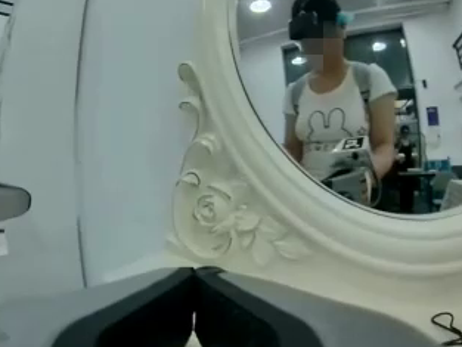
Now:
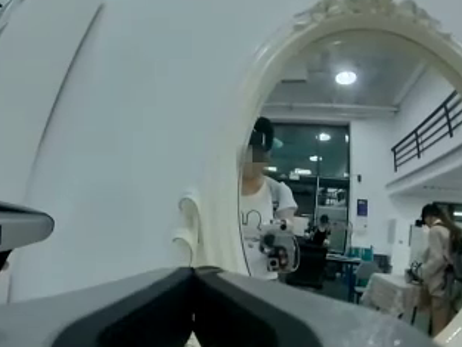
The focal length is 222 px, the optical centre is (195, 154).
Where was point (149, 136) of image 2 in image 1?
[154, 44]
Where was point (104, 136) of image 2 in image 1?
[121, 64]
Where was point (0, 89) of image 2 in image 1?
[29, 63]
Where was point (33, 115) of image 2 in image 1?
[64, 77]
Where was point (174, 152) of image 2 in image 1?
[176, 46]
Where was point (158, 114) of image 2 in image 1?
[157, 23]
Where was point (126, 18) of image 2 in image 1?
out of view
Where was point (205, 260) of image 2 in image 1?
[210, 114]
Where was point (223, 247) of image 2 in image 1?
[221, 93]
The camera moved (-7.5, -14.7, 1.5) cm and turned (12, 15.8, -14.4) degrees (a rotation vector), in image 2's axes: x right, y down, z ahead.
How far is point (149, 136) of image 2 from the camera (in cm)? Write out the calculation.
Same point in image 1: (154, 44)
Lens distortion: too large to triangulate
Depth ≈ 47.1 cm
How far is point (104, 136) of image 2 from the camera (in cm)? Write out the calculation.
Same point in image 1: (121, 64)
Lens distortion: too large to triangulate
Depth ≈ 52.5 cm
